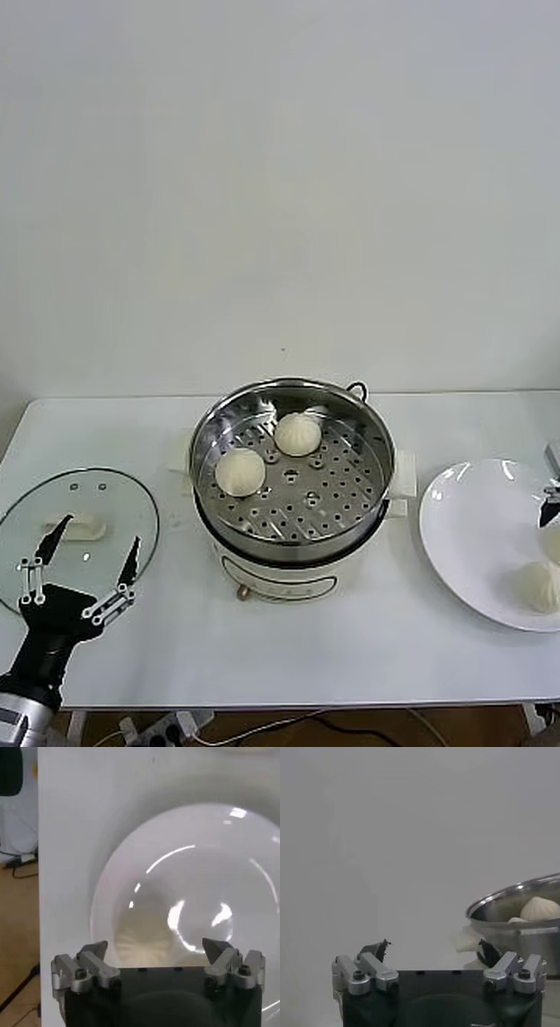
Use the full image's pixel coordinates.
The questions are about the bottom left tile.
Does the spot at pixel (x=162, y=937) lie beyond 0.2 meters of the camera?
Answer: Yes.
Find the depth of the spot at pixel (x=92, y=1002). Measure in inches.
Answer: 5.2
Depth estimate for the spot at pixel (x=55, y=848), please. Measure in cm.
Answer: 35.5
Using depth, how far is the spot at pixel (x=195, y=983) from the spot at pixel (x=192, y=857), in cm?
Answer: 22.8
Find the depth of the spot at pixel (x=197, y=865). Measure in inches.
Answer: 13.7
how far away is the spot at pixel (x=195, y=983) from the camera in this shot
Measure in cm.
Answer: 14.6
